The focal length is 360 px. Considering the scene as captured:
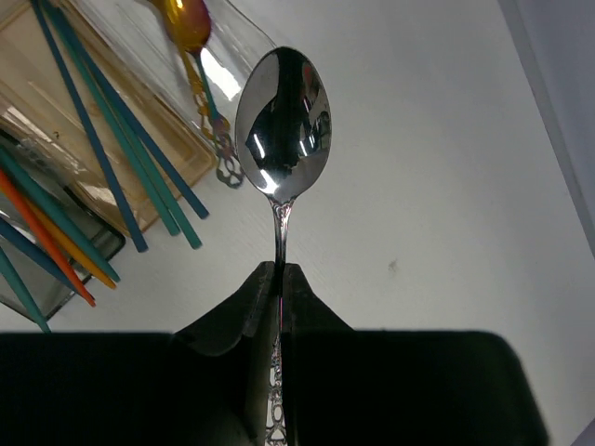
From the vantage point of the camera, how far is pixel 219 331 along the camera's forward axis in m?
0.078

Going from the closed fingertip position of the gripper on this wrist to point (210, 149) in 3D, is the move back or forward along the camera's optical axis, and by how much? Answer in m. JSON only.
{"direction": "forward", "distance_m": 0.103}

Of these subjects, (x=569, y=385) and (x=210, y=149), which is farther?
(x=569, y=385)

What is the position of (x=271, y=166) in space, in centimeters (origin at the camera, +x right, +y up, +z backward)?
(-0.8, 2.2, -12.8)

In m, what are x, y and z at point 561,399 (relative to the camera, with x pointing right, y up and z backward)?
(0.471, -0.299, -0.630)

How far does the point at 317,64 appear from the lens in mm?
320

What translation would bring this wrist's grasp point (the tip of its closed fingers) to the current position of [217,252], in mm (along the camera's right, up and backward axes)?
(-65, -5, -184)

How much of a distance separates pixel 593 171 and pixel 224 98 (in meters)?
0.483

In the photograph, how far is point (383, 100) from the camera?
353 millimetres

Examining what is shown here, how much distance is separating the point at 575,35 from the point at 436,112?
6.27 inches

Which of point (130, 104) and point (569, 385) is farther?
point (569, 385)

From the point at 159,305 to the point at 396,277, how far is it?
0.257 m

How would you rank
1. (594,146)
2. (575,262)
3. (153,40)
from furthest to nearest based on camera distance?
1. (575,262)
2. (594,146)
3. (153,40)

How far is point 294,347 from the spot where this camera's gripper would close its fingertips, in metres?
0.117

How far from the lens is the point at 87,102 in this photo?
0.261 meters

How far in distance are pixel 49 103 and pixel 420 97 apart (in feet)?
1.066

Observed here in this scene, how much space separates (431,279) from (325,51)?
0.285 meters

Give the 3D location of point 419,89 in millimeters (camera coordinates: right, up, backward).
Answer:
(127, 140, -364)

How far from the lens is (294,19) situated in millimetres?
303

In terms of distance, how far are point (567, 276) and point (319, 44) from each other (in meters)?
0.506

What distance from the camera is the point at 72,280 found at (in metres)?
0.229

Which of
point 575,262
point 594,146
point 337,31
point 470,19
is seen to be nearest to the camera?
point 337,31

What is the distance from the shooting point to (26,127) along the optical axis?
0.250 m

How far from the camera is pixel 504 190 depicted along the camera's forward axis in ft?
1.457

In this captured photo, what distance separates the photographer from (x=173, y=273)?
32.4 centimetres

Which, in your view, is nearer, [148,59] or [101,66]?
[101,66]

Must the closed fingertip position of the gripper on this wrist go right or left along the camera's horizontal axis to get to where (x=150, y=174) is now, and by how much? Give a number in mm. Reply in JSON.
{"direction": "left", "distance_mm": 89}
